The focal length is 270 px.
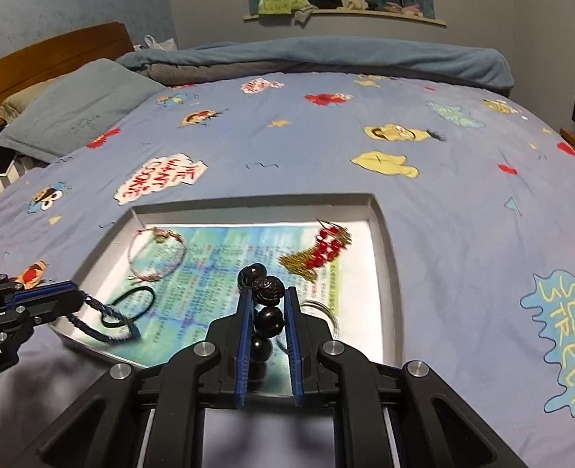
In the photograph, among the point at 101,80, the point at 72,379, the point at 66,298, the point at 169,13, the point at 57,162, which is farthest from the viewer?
the point at 169,13

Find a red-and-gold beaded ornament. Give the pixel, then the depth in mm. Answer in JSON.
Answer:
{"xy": [320, 251], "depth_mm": 255}

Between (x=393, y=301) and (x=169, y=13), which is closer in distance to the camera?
(x=393, y=301)

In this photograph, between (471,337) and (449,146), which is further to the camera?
(449,146)

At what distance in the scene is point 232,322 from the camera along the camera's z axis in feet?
0.299

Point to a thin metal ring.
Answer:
(321, 308)

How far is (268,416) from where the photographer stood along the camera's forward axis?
147 millimetres

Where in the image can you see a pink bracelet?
[157,253]

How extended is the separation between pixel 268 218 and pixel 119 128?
68.0 centimetres

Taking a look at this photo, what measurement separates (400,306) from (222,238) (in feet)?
0.640

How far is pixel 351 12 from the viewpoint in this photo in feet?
5.014

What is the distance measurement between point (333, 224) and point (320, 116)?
1.200 ft

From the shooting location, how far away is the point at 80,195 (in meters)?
0.406

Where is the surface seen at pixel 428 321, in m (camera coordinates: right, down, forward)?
(0.111, 0.068, 0.184)

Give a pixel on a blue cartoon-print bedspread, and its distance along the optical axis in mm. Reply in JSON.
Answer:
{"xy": [424, 171], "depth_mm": 345}

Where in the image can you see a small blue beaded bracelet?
(110, 322)

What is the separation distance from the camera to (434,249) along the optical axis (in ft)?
0.778

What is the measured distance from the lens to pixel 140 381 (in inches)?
2.41

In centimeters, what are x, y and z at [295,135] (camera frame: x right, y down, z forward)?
(1.7, -18.0, 47.7)

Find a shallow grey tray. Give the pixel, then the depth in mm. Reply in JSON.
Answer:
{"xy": [385, 251], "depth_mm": 212}

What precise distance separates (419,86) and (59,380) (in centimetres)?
109.7

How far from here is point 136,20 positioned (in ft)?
4.251

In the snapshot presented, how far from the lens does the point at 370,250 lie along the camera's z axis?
0.807 feet
